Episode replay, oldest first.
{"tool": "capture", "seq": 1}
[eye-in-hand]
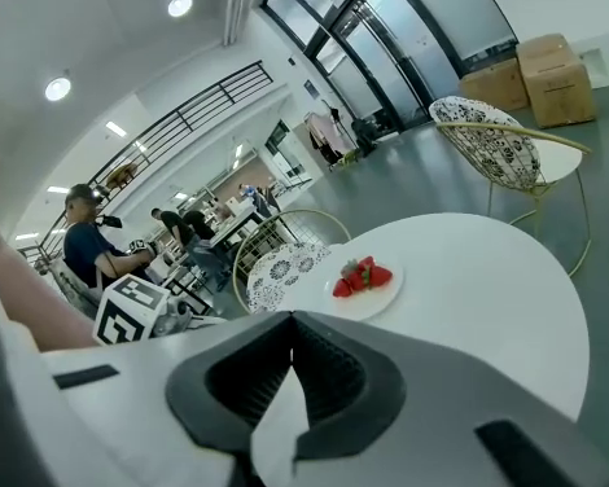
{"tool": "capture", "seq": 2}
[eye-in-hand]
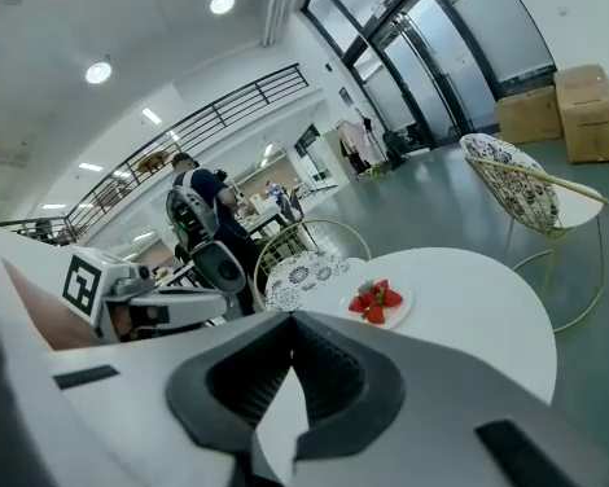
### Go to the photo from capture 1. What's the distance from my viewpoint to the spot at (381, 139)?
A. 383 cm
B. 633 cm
A

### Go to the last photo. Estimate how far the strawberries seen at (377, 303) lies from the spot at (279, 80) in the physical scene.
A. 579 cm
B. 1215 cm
A

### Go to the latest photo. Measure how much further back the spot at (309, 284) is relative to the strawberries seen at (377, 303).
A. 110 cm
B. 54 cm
B

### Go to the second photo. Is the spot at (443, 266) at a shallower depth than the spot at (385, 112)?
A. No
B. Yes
B

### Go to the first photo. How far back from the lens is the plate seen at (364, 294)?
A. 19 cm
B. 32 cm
B

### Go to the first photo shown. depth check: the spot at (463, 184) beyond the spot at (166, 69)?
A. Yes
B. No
B

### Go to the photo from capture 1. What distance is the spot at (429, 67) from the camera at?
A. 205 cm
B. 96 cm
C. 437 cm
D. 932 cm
A

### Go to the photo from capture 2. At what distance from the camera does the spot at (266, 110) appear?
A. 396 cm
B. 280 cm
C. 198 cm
A

